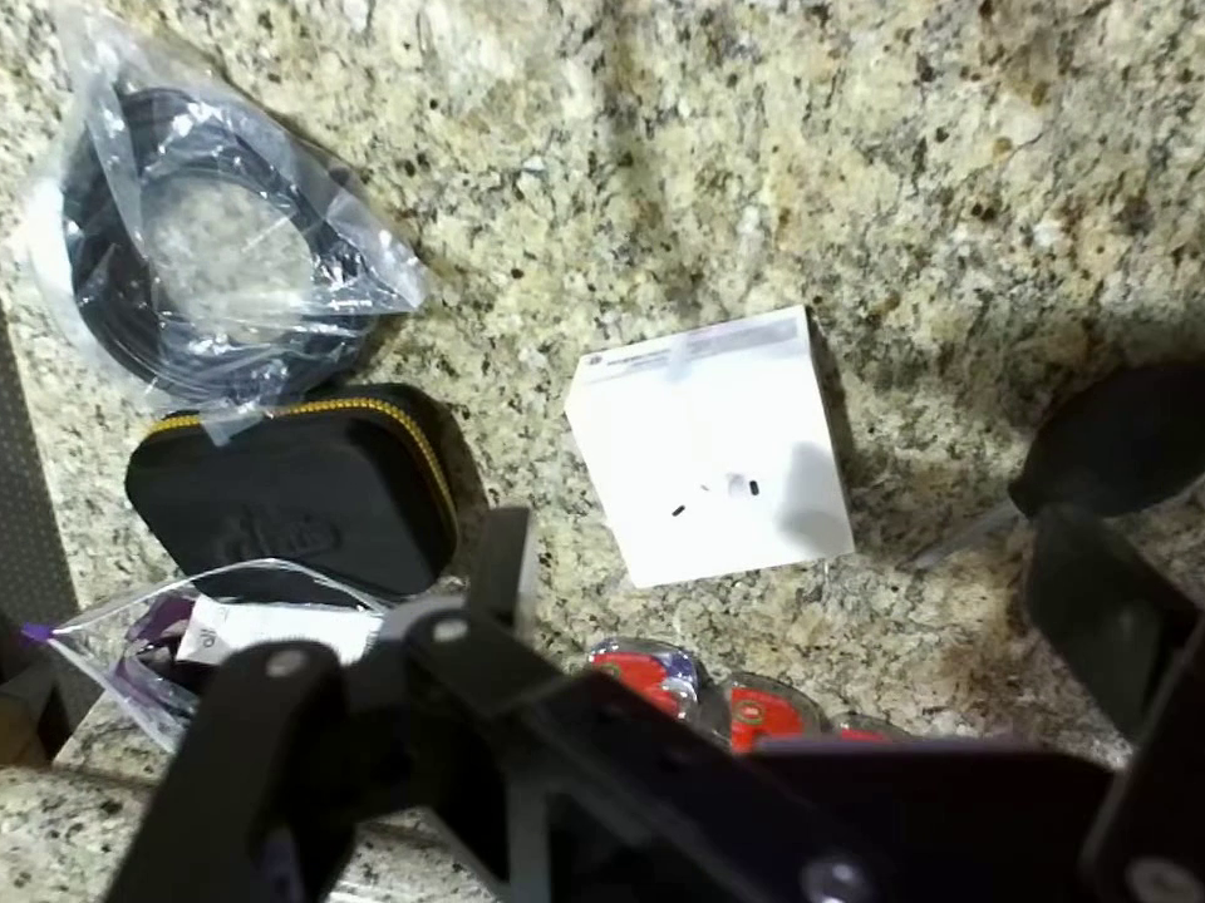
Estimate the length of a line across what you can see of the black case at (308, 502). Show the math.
Actual size ~ 13.9 cm
Edge pixels: (151, 529), (447, 479)
Size in the image = sqrt((447 - 151)**2 + (529 - 479)**2) = 300 px
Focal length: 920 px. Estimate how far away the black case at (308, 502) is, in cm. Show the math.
Depth = focal length * actual size / size in the image = 920 * 13.9 / 300 = 42.6 cm
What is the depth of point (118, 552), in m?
0.510
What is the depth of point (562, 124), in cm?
35.5
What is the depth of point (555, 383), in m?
0.417
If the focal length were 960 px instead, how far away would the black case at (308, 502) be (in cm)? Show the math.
Depth = focal length * actual size / size in the image = 960 * 13.9 / 300 = 44.5 cm
